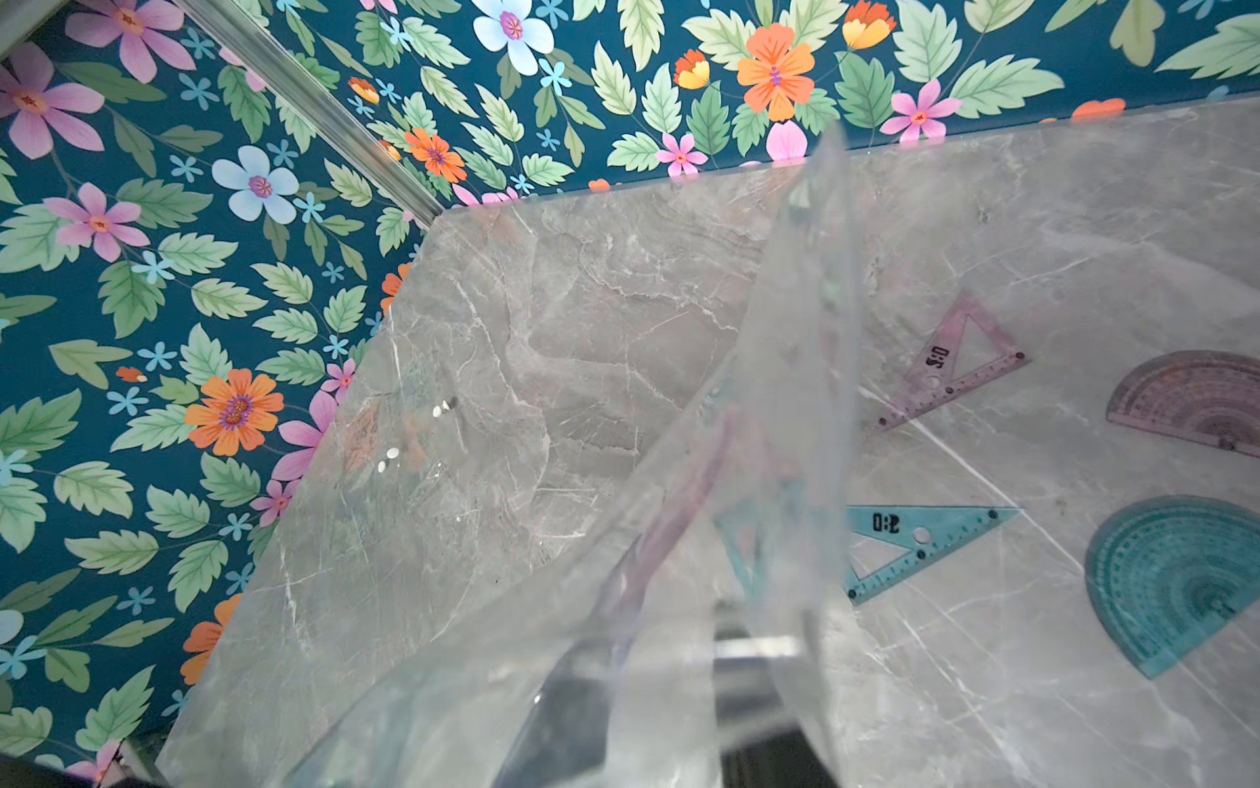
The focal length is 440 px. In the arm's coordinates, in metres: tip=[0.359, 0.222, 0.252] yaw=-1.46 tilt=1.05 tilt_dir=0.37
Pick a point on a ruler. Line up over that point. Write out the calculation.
Ruler: pixel (929, 387)
Where the gripper would land: (805, 656)
Offset right in the image ≈ 0.113 m
Offset up in the image ≈ 0.157 m
Image right, in the arm's axes = (cos(yaw), sin(yaw)) = (cos(-1.46), sin(-1.46)) = (0.111, -0.994)
Image up, in the arm's axes = (-sin(yaw), cos(yaw)) = (0.994, 0.111)
Move = offset right * image right + offset up * image up = 0.113 * (0.111, -0.994) + 0.157 * (0.994, 0.111) = (0.169, -0.095) m
Goal = tip + move = (0.359, 0.222) + (0.169, -0.095) = (0.528, 0.127) m
Length of the move = sqrt(0.169^2 + (-0.095)^2) = 0.194 m
Lined up before moving (within 0.02 m)? 0.194 >= 0.02, so no
